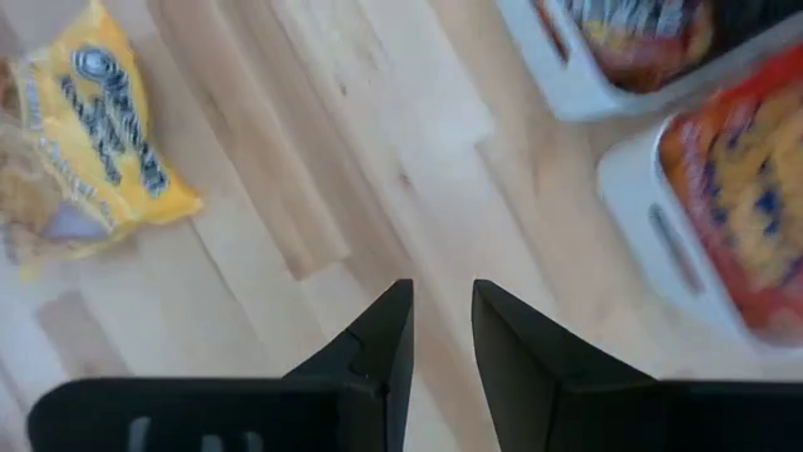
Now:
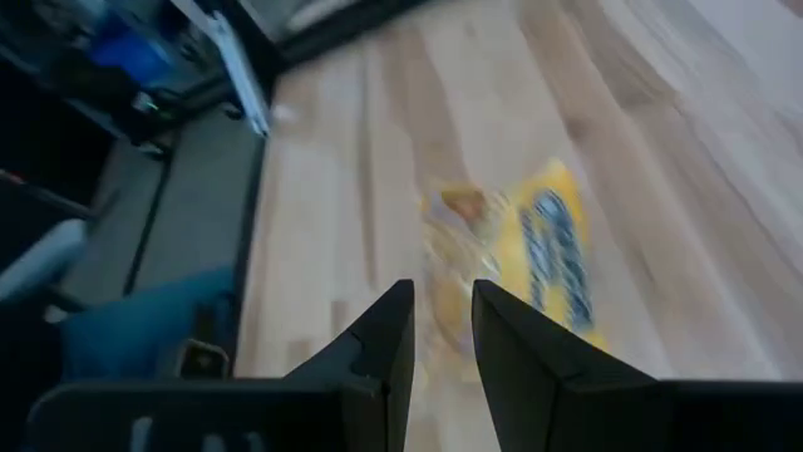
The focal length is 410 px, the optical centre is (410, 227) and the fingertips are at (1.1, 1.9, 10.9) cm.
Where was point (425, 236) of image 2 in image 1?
out of view
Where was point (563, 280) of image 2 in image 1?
[129, 144]
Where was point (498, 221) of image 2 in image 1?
[37, 98]
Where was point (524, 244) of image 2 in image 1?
[80, 121]
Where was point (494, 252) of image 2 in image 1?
[51, 137]
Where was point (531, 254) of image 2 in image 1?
[91, 130]
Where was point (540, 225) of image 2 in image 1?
[87, 91]
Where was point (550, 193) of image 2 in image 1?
[91, 48]
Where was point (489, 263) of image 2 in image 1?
[50, 148]
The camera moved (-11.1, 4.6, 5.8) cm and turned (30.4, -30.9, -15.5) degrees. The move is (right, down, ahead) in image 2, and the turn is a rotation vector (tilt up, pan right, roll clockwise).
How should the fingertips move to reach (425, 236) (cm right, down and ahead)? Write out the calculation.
Match in image 1: out of view, so can't triangulate
Estimated depth ≈ 27.2 cm
Right of the camera = (x − centre x) × depth / focal length = (425 − 410) × 27.2 / 410 = 1.0 cm
Down from the camera = (y − centre y) × depth / focal length = (236 − 227) × 27.2 / 410 = 0.6 cm
From the fingertips = (right, down, depth) − fingertips = (1.0, 0.6, 27.2) − (1.1, 1.9, 10.9) = (-0.1, -1.3, 16.3) cm
If I closed now, would that point be between the fingertips? no
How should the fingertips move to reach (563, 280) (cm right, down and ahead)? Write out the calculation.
Match in image 1: (129, 144)
Lens distortion: small
Corrected for the turn = (129, 144) rotated by (-30.4, 30.9, 15.5) degrees = (384, 331)
Parallax in x = 384 − 563 = -179 px
Pixels from centre = 384 − 410 = -26 px
Depth = (focal length × move right − pixels from centre × move ahead) / parallax = (410 × (-11.1) − (-26) × 5.8) / (-179) = (-4551 − (-150.8)) / (-179) = -4400.2 / (-179) = 24.6 cm
Right of the camera = (x − centre x) × depth / focal length = (563 − 410) × 24.6 / 410 = 9.2 cm
Down from the camera = (y − centre y) × depth / focal length = (280 − 227) × 24.6 / 410 = 3.2 cm
From the fingertips = (right, down, depth) − fingertips = (9.2, 3.2, 24.6) − (1.1, 1.9, 10.9) = (8.1, 1.3, 13.7) cm
If I closed now, would that point be between the fingertips? no
